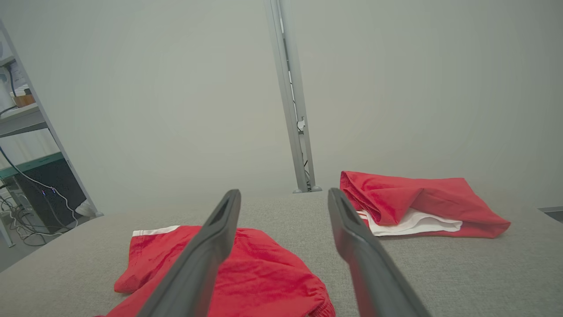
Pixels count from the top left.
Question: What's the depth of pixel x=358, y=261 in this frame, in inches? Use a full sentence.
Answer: Measured from the camera, pixel x=358, y=261 is 2.8 in away.

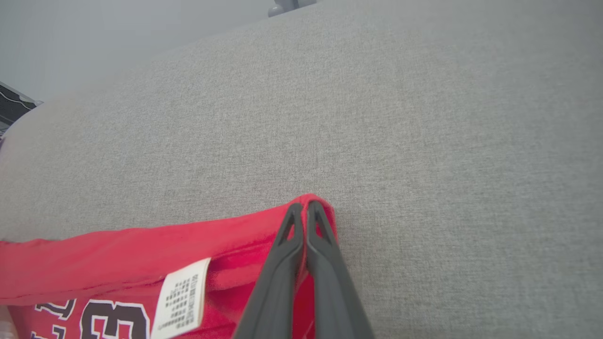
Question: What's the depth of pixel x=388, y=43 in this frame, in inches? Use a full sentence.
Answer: Measured from the camera, pixel x=388, y=43 is 7.8 in away.

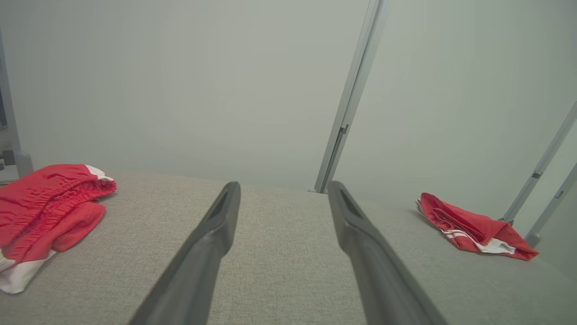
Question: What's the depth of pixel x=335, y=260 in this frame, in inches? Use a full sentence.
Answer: Measured from the camera, pixel x=335, y=260 is 12.1 in away.

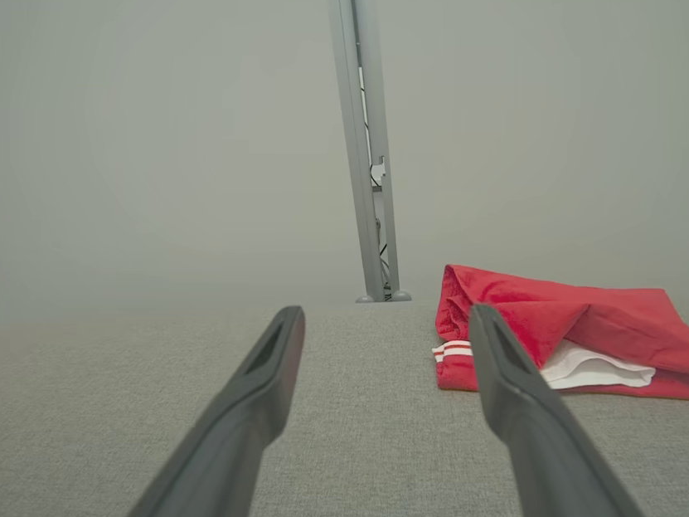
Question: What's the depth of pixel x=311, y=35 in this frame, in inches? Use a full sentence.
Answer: Measured from the camera, pixel x=311, y=35 is 26.2 in away.

